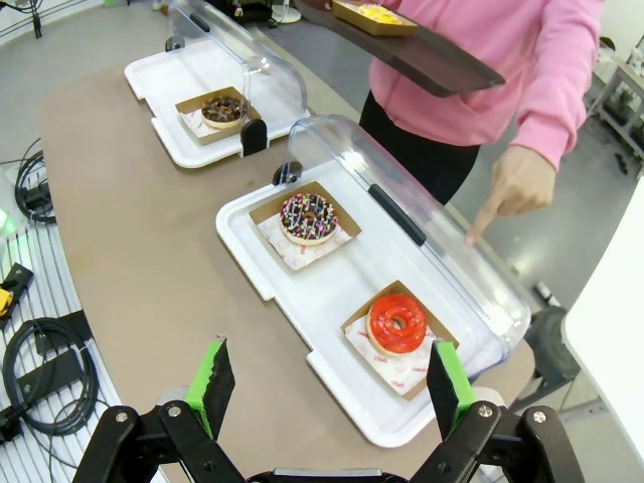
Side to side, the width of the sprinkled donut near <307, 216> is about 9 cm.
